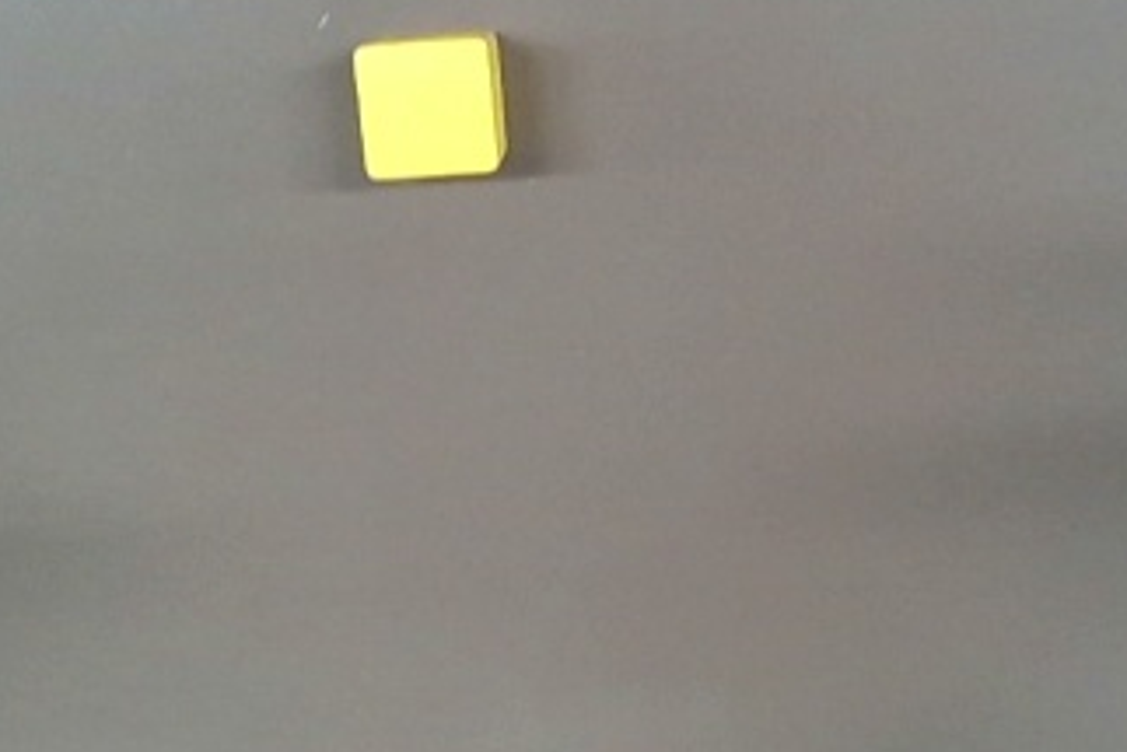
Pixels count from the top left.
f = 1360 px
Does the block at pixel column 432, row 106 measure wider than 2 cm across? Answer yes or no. yes
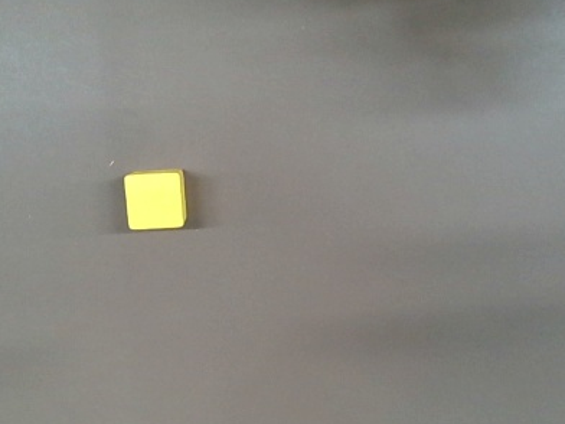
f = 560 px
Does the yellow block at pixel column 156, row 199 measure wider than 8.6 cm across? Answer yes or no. no
